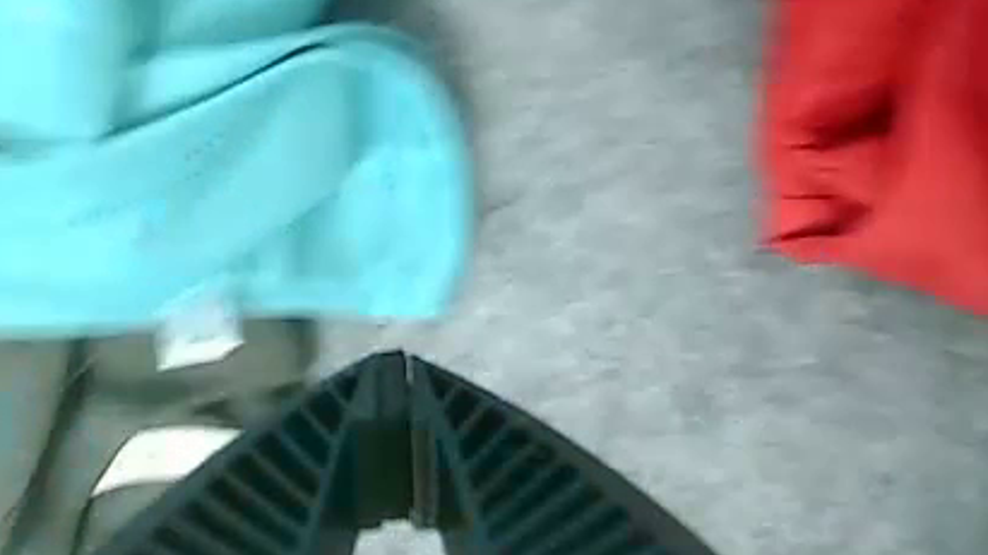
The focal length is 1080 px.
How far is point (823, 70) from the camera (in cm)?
22.3
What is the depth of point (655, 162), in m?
0.248
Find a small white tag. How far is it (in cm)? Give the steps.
Pixel: (203, 332)
Opposite edges: (156, 342), (239, 328)
Apparent span = √((239 - 156)² + (342 - 328)²) = 84 px
Actual span ≈ 1.7 cm
Distance from the camera = focal length × actual span / apparent span = 1080 × 1.7 / 84 = 21.9 cm
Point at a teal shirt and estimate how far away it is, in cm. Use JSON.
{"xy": [37, 92], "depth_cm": 18.8}
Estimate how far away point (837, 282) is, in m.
0.249
